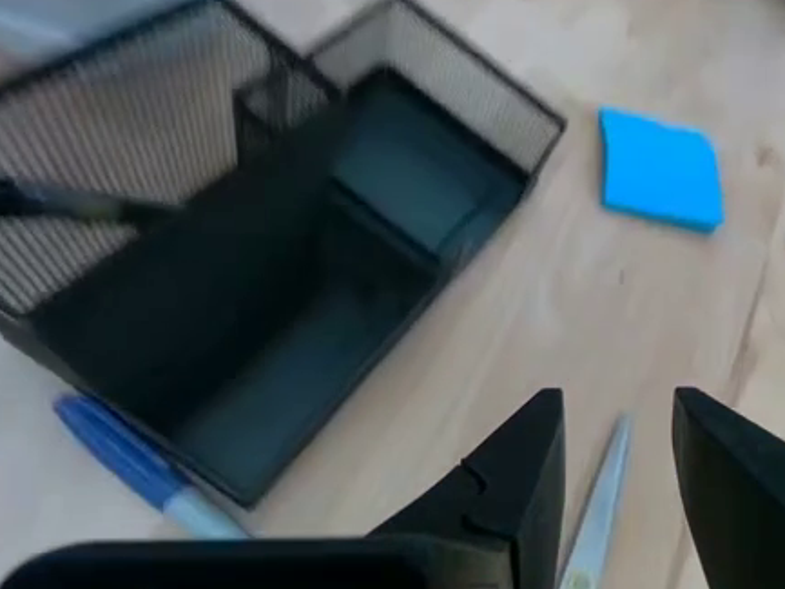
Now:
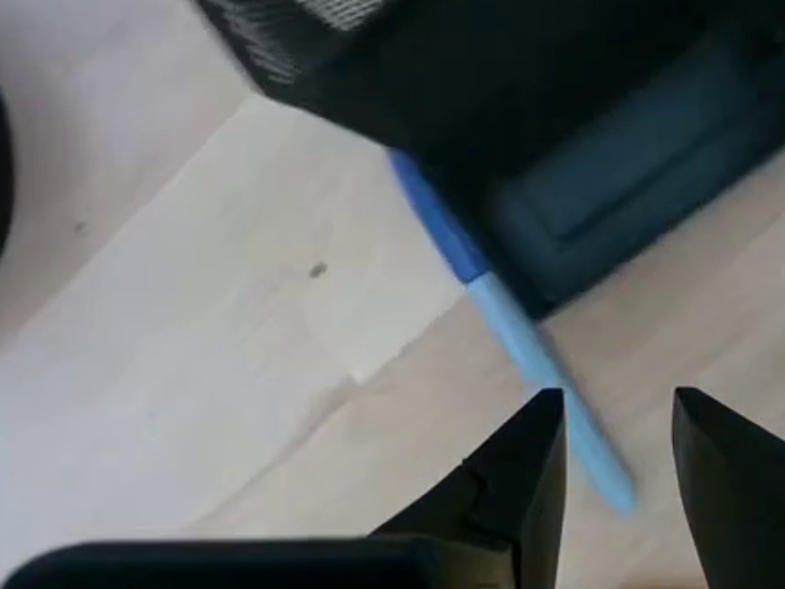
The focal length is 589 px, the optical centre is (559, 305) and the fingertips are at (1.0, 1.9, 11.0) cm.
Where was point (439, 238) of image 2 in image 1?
[118, 467]
